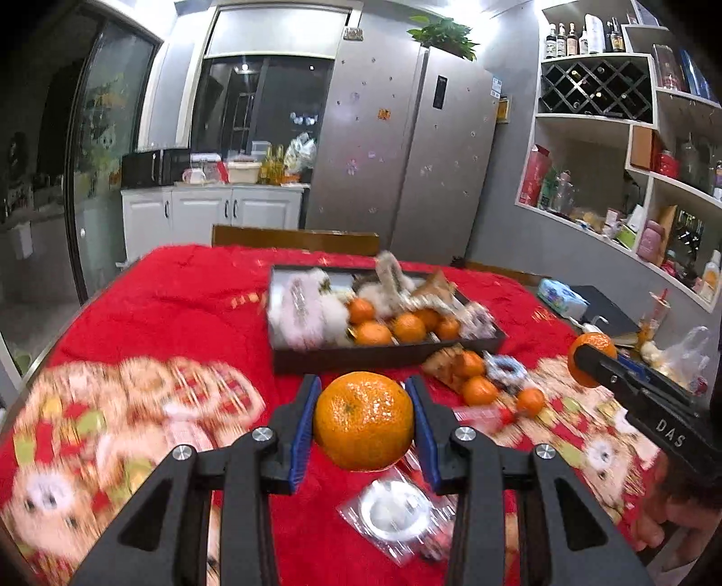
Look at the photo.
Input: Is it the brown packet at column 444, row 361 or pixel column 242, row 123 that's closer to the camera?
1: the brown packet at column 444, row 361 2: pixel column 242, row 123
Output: 1
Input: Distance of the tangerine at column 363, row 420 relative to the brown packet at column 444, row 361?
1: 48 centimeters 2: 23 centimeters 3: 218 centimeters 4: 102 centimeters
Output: 2
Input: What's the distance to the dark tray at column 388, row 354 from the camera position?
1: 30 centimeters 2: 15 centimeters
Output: 1
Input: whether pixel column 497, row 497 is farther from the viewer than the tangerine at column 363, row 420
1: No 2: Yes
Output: 1
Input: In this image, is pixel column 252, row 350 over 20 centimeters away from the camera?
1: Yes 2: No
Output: 1
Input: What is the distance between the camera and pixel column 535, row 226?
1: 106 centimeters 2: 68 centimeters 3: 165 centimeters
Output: 1
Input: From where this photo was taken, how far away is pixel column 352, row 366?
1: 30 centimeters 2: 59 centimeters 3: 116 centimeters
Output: 1
